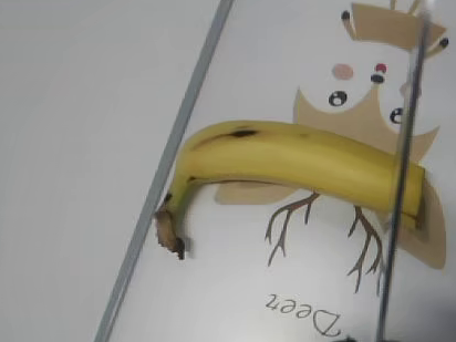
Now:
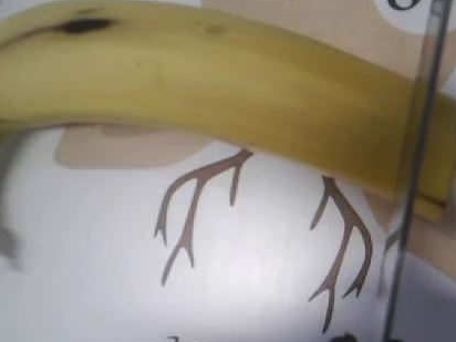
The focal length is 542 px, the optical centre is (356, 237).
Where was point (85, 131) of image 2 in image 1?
[231, 185]
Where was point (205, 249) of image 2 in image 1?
[291, 247]
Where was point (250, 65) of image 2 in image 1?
[321, 151]
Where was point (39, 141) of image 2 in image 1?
[207, 190]
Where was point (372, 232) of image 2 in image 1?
[381, 238]
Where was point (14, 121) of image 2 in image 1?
[203, 178]
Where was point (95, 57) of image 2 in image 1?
[248, 148]
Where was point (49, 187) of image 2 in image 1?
[211, 214]
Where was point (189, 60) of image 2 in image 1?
[292, 149]
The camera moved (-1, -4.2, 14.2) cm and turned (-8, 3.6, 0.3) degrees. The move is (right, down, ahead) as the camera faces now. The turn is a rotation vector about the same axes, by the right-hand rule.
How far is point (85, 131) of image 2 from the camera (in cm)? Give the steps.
Match in image 1: (231, 185)
Lens distortion: small
Without the rotation = (231, 185) rotated by (8, -3.6, -0.3) degrees = (191, 106)
Parallax in x = 191 - 85 = 106 px
Pixels from centre = 191 - 356 = -165 px
Depth = (focal length * move right - pixels from centre * move ahead) / parallax = (542 * (-1) - (-165) * 14.2) / 106 = (-542 - (-2343)) / 106 = 1801 / 106 = 17.0 cm
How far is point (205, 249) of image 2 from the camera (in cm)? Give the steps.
Match in image 1: (291, 247)
Lens distortion: small
Without the rotation = (291, 247) rotated by (8, -3.6, -0.3) degrees = (255, 171)
Parallax in y = 171 - 249 = -78 px
Pixels from centre = 171 - 237 = -66 px
Depth = (focal length * move down - pixels from centre * move ahead) / parallax = (542 * (-4.2) - (-66) * 14.2) / (-78) = (-2276.4 - (-937.2)) / (-78) = -1339.2 / (-78) = 17.2 cm
